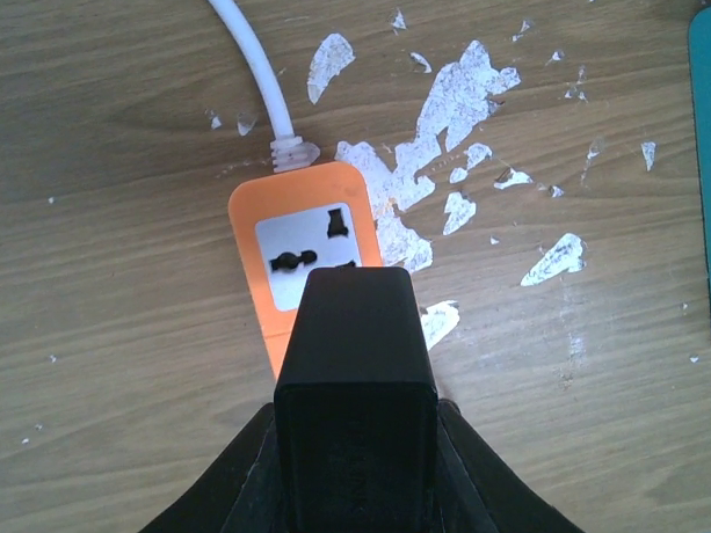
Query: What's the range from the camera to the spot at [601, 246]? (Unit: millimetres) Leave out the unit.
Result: 204
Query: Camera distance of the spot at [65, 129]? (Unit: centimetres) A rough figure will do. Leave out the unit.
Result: 17
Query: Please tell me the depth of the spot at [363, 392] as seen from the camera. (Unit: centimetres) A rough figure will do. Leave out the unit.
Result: 7
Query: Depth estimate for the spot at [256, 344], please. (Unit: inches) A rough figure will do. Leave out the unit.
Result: 8
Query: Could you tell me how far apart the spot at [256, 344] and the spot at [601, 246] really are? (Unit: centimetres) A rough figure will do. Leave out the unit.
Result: 16
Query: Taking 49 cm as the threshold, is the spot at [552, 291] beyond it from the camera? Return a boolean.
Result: False
